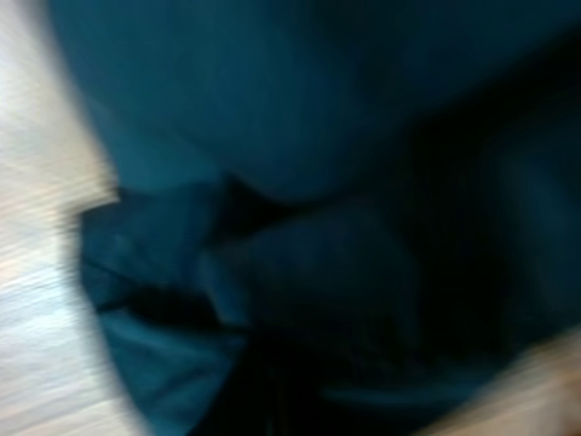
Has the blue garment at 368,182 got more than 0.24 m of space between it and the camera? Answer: No.
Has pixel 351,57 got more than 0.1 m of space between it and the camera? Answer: Yes.
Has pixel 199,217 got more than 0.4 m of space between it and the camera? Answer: No.
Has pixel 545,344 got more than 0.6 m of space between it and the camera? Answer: No.
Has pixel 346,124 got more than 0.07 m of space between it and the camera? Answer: Yes.
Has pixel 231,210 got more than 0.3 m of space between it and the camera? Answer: No.
